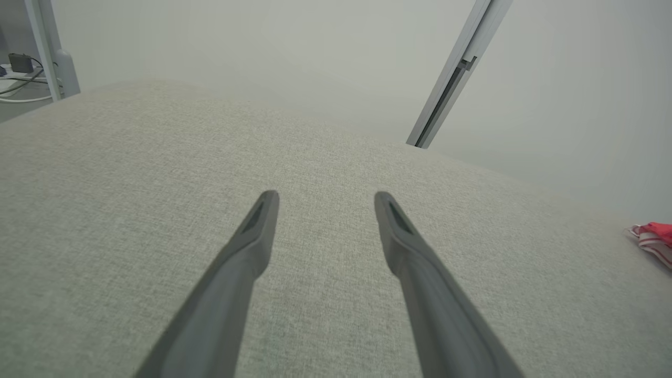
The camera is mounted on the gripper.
Find the distance between point (266, 348) and the camera. A rough figure will do.
140 mm.
Estimate the camera's range to point (580, 18). A rough figure will do.
I'd estimate 534 mm.
Tell me how far into the scene point (313, 279) sits, measured from the camera. A rough figure will do.
Roughly 178 mm.
Which of these is closer to the viewer: point (588, 343) or point (53, 313)?
Should be point (53, 313).
